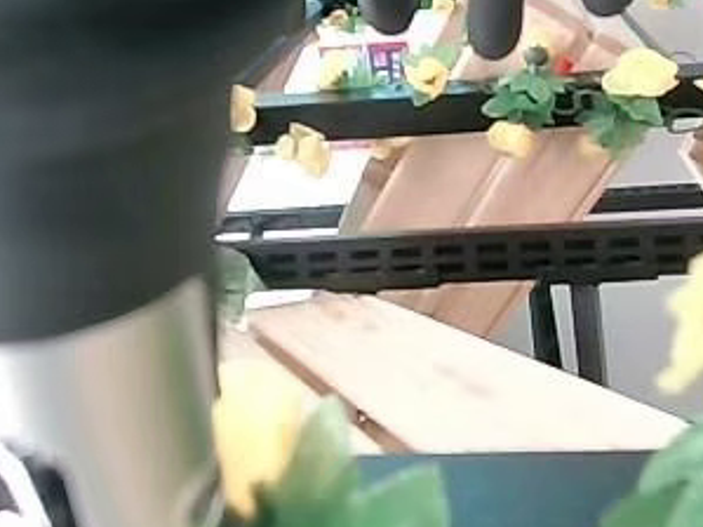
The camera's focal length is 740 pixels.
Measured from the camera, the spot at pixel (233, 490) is 12.9 centimeters away.
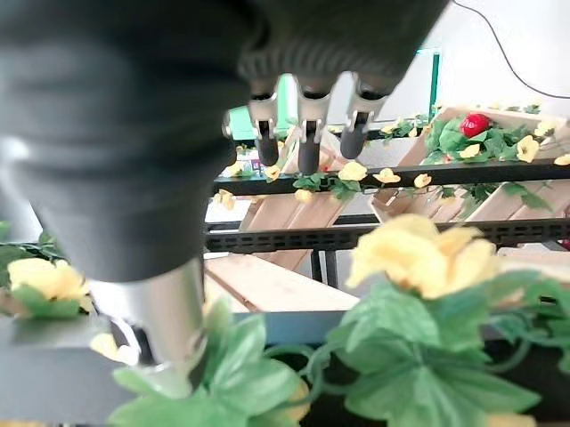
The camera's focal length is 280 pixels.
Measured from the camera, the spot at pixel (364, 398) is 11.0 centimeters away.
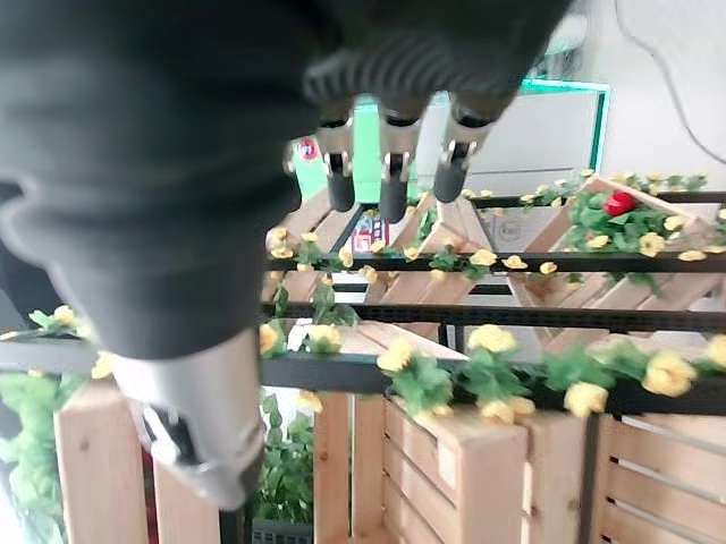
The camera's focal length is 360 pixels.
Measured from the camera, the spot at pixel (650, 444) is 39.3 centimeters away.
